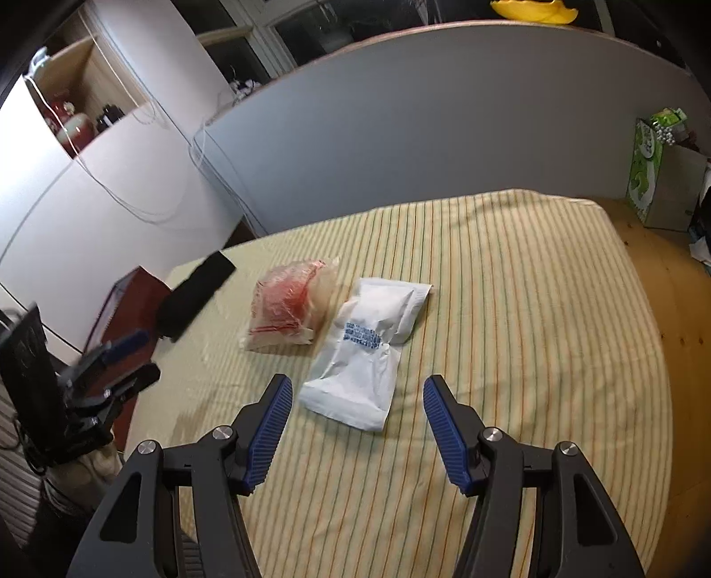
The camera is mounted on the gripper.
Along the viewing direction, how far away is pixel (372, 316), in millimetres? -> 211 mm.
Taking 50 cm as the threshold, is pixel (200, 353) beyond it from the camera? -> Nope.
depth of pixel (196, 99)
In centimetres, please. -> 54.7 cm.
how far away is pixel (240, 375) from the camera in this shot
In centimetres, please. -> 25.6 cm.
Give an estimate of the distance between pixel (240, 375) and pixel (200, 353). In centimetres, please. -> 9.7 cm.
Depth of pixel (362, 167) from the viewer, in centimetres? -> 60.3 cm.
